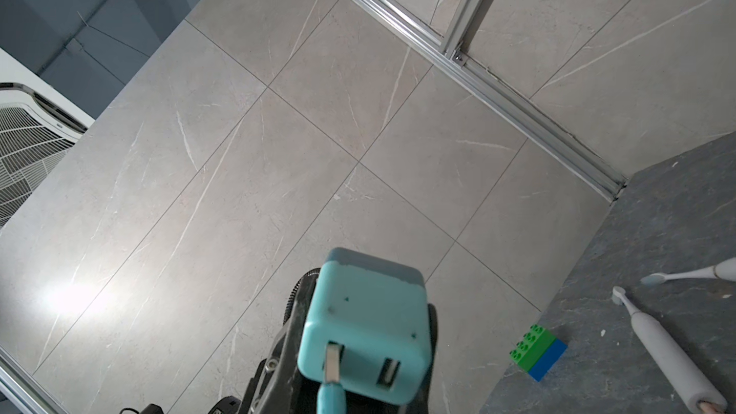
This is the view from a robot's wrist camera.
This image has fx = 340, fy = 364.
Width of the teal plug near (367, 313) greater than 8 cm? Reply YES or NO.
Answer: NO.
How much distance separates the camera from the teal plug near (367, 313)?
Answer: Looking through the camera, the teal plug near (367, 313) is about 10.9 cm away.
